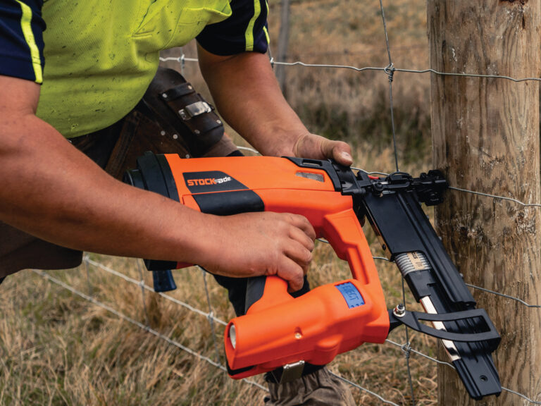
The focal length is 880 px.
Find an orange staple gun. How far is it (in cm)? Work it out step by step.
Pixel: (341, 228)
Edges: (140, 162), (494, 347)
Apparent size = sqrt((494 - 140)**2 + (347 - 162)**2) = 399 px
True size ~ 39.7 cm
Distance = focal length * true size / apparent size = 880 * 39.7 / 399 = 87.6 cm
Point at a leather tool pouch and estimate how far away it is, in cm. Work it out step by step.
Pixel: (184, 111)
Edges: (155, 75), (213, 145)
Apparent size = sqrt((213 - 155)**2 + (145 - 75)**2) = 91 px
True size ~ 11.2 cm
Distance = focal length * true size / apparent size = 880 * 11.2 / 91 = 108.3 cm
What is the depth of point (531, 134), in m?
0.94
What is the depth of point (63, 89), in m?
0.91
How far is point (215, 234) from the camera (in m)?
0.82
